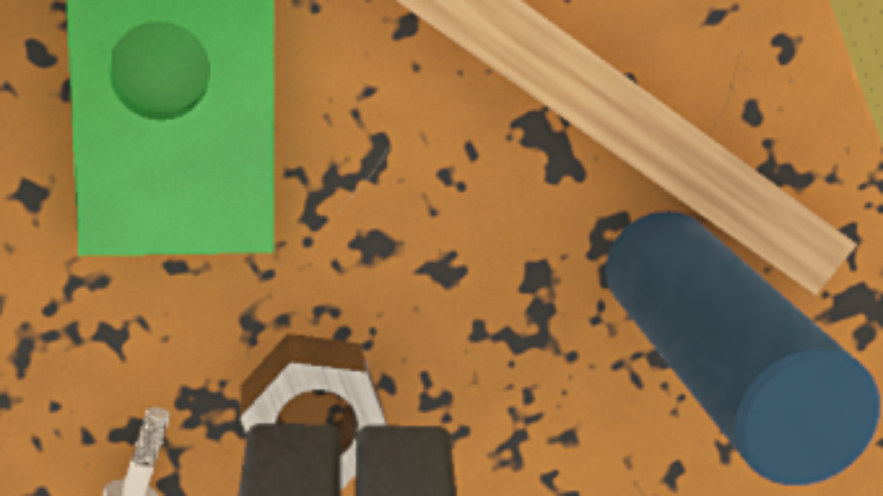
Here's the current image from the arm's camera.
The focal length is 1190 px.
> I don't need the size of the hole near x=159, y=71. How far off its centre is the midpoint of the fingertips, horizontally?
27 millimetres
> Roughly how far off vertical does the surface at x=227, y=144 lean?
90°
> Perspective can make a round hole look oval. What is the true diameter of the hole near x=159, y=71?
23 millimetres
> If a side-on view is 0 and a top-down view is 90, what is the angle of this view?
67°
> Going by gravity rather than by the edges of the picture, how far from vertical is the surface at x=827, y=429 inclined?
90°
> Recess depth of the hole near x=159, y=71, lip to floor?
8 millimetres
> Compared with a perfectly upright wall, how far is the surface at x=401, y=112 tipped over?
90°
